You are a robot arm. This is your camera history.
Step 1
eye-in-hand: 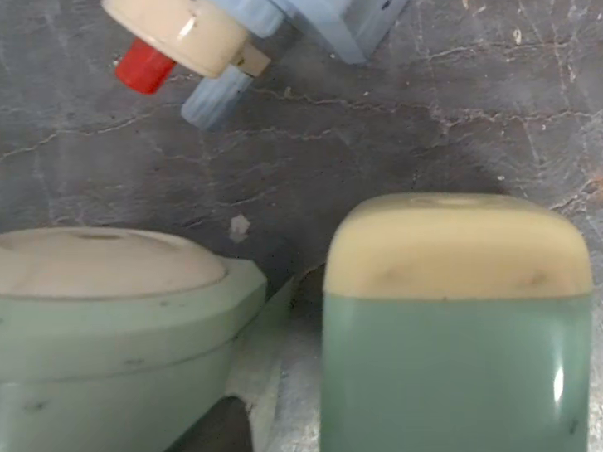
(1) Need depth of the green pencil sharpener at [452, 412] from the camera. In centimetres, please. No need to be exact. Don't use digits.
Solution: eleven centimetres
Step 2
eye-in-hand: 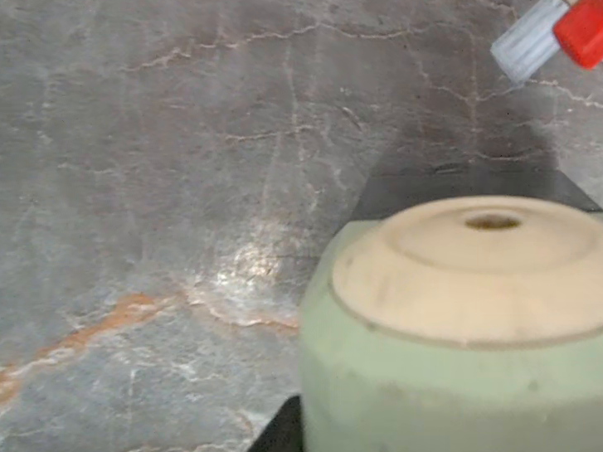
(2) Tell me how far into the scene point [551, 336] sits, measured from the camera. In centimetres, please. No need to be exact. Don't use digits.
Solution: six centimetres
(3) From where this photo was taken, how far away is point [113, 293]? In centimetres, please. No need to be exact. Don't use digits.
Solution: seventeen centimetres
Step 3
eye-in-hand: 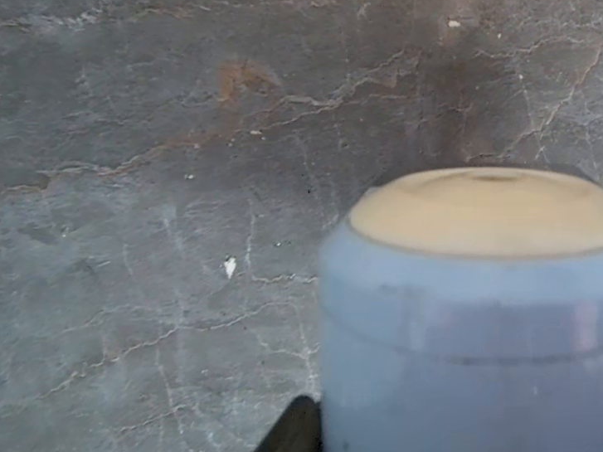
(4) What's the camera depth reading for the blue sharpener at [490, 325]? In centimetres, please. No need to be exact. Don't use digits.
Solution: seven centimetres
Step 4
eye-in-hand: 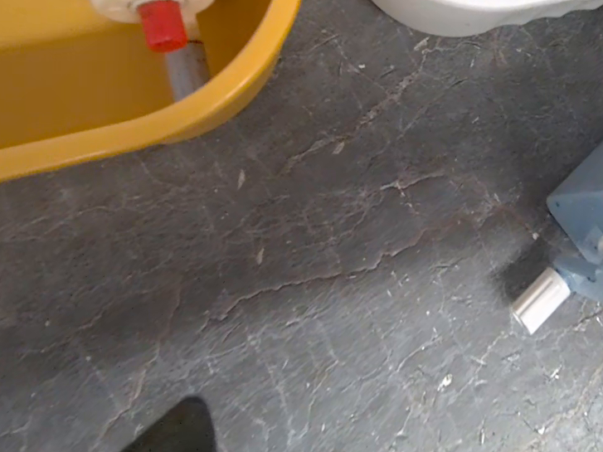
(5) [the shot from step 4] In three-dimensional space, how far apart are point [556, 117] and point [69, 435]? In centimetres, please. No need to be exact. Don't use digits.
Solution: eighteen centimetres
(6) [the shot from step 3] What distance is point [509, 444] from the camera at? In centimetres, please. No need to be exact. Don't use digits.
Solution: seven centimetres
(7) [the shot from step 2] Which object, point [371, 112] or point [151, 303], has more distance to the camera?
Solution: point [151, 303]
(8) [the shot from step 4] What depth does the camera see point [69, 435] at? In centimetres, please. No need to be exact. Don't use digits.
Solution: twenty-one centimetres
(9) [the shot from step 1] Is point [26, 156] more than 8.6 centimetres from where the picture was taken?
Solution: yes
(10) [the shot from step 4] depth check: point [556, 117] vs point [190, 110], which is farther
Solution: point [556, 117]
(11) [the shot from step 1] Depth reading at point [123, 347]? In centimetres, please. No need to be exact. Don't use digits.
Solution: eleven centimetres
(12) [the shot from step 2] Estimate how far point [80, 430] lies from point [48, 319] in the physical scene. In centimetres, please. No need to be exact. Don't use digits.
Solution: three centimetres
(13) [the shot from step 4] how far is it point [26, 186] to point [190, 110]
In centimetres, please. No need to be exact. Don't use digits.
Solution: nine centimetres
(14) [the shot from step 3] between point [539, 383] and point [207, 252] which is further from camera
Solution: point [207, 252]
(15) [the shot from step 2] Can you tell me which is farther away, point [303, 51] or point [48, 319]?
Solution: point [48, 319]
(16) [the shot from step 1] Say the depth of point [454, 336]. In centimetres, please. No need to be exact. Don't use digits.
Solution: ten centimetres
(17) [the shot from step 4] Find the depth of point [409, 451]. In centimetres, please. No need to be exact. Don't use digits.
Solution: twenty centimetres
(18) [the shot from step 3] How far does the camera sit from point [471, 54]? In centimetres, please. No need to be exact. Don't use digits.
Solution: eighteen centimetres
